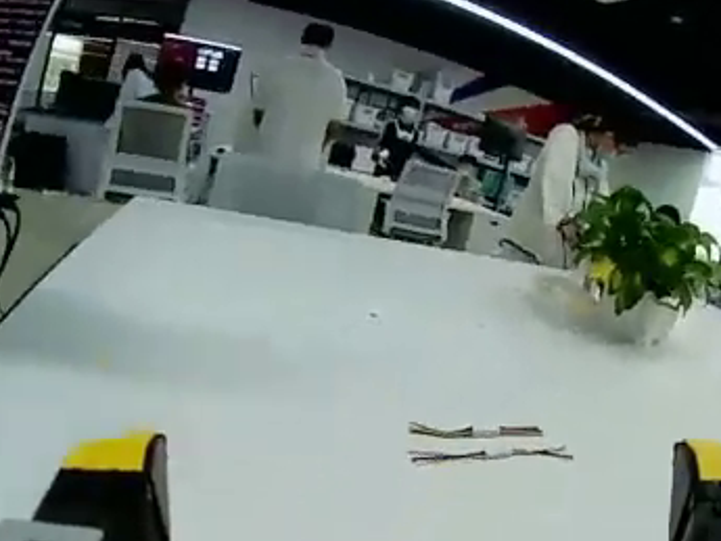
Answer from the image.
Is point x=95, y=280 further back in the scene than the white table at x=247, y=410?
Answer:
Yes
I need to know which of point x=408, y=519 and point x=115, y=276 is farther from the camera.
Answer:
point x=115, y=276
Estimate the camera's range to point x=243, y=523. Answer in inches. No need to be exact.
Answer:
10
How far away from the viewer does point x=356, y=232 sit (inches)? No need to be exact.
Answer:
52
